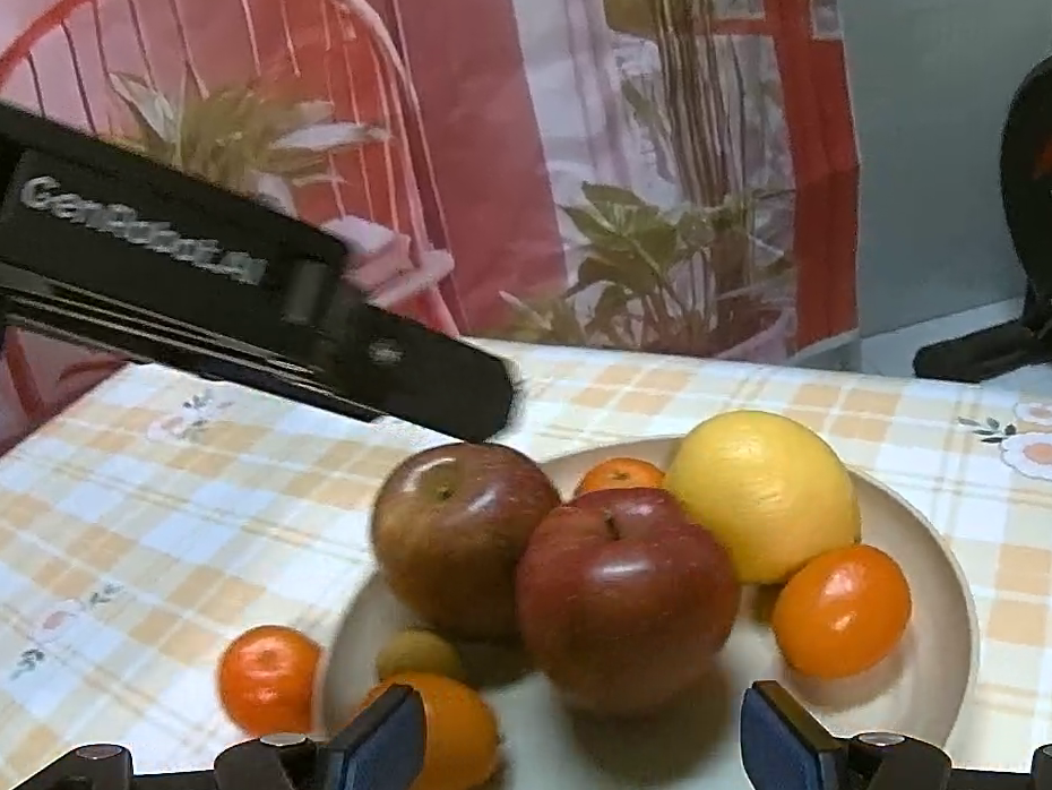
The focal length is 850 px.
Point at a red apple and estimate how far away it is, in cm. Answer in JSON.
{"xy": [624, 591], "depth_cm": 20.8}
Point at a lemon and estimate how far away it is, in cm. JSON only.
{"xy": [750, 473], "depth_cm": 24.9}
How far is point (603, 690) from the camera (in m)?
0.215
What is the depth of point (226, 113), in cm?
60.6
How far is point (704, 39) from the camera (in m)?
0.761
